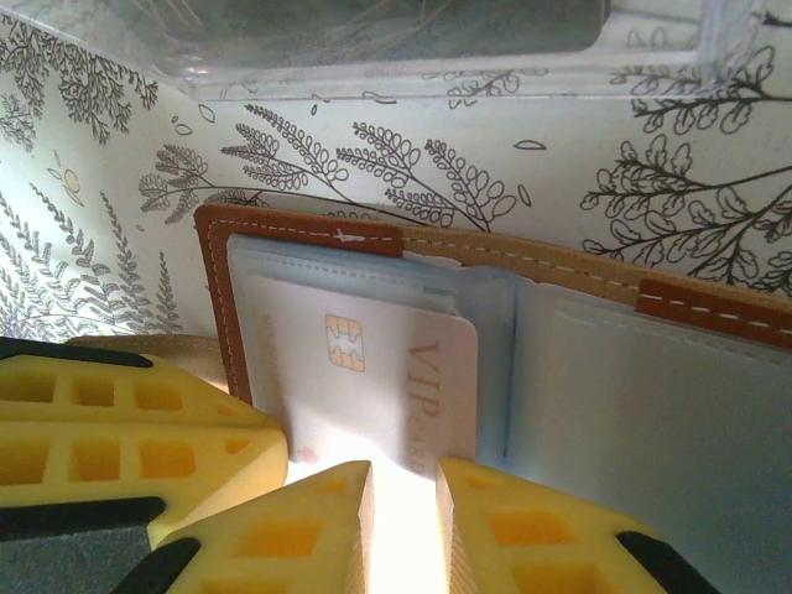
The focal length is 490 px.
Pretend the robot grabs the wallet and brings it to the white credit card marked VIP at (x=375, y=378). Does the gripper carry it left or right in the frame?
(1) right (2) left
(2) left
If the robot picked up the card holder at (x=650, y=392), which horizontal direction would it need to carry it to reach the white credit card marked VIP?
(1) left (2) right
(1) left
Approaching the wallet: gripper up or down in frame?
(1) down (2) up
(2) up
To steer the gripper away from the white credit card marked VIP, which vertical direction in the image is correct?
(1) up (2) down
(2) down
